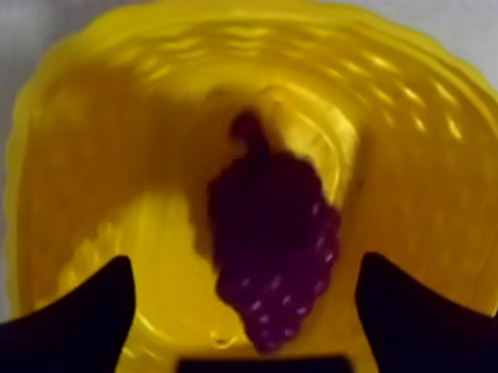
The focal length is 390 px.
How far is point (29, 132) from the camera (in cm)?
10.6
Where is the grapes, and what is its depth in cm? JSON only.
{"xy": [273, 248], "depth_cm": 18.2}
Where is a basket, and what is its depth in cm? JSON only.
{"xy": [440, 179], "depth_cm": 16.5}
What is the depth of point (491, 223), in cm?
13.3
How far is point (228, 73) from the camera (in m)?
0.202
